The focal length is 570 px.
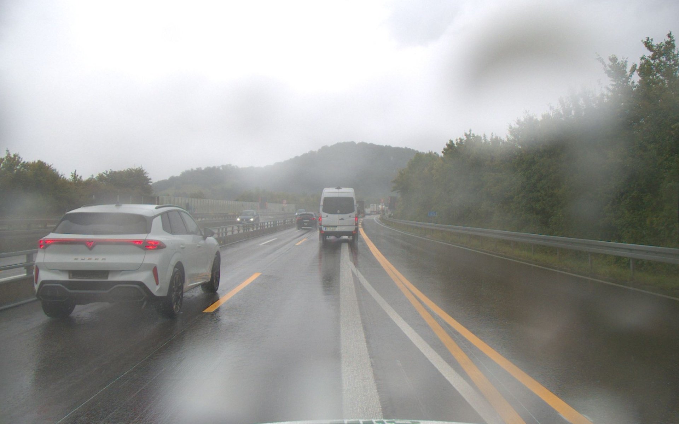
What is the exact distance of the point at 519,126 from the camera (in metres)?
33.3

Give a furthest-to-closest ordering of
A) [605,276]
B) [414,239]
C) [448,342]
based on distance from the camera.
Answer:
[414,239] → [605,276] → [448,342]

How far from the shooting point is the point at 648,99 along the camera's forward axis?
18842 mm

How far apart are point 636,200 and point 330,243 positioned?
534 inches

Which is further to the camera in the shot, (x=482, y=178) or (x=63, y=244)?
(x=482, y=178)

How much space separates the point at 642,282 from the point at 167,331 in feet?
34.3

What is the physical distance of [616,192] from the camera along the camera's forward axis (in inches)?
835

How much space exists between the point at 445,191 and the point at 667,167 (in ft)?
105

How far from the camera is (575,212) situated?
23581mm

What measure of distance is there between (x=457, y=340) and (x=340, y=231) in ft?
69.8

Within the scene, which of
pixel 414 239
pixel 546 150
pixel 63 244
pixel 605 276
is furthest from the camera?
pixel 414 239

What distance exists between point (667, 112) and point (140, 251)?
57.3ft

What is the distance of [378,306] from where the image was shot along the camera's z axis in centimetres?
912

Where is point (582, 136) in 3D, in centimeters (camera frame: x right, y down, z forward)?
(1015, -295, 2439)

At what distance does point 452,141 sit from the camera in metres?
44.8

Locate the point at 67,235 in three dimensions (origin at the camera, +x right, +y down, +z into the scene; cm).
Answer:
(-337, 31, 693)

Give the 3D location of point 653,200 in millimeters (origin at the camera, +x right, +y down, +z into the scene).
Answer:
(9955, -257, 18463)

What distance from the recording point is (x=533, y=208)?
29563mm

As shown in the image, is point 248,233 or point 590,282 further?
point 248,233

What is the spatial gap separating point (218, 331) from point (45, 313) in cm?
203

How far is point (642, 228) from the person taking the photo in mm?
19040

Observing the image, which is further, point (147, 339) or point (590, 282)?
point (590, 282)

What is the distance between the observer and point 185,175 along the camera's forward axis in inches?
284
